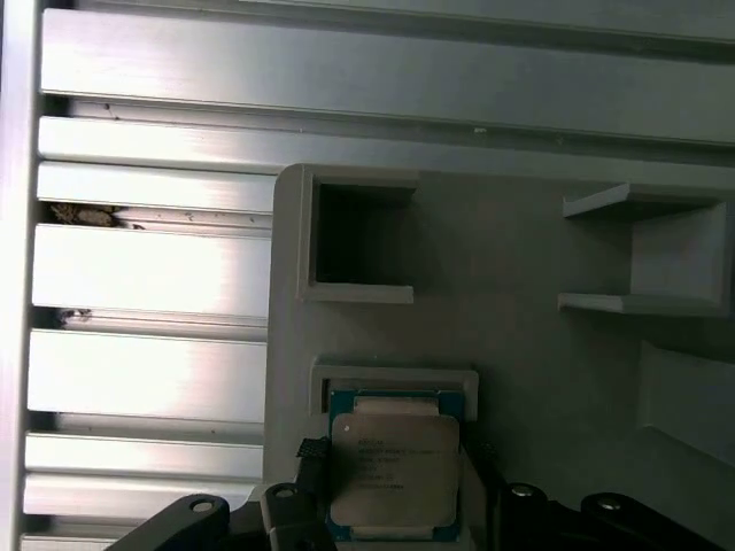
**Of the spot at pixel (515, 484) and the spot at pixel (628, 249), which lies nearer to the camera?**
It looks like the spot at pixel (515, 484) is nearer.

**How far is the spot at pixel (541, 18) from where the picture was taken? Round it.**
7 in, roughly.

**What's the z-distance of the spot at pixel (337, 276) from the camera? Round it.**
About 6 in from the camera.

